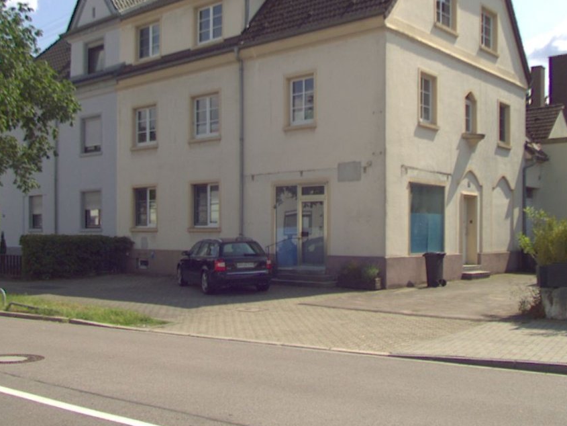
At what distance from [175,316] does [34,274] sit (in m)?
11.1

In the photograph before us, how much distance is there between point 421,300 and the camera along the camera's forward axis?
53.4 ft

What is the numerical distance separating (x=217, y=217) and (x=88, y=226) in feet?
25.5

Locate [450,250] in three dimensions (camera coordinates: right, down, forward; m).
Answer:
(5.16, 1.15, 21.15)

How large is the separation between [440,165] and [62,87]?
11.2m

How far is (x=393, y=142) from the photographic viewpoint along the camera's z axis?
18498 mm

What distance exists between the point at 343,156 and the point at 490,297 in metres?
5.51

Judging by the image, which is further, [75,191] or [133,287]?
[75,191]

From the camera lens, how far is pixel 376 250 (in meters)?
18.3

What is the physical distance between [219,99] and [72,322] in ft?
37.2

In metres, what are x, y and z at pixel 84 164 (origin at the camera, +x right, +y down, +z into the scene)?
(-8.18, -1.94, 27.09)

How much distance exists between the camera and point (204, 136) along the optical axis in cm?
2284

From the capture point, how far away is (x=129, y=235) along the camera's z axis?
25177 millimetres

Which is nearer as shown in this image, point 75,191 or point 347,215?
point 347,215

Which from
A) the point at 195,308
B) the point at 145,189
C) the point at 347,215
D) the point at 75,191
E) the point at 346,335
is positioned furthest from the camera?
the point at 75,191

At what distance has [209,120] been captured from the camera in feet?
74.8

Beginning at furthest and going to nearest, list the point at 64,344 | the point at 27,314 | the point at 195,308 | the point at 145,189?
the point at 145,189, the point at 195,308, the point at 27,314, the point at 64,344

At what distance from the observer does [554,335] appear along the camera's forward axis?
1055 cm

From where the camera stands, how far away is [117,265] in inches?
982

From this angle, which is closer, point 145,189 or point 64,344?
point 64,344

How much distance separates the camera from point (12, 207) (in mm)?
30729

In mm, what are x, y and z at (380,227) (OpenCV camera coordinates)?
(2618, 391, 18283)

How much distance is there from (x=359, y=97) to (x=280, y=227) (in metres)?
4.61
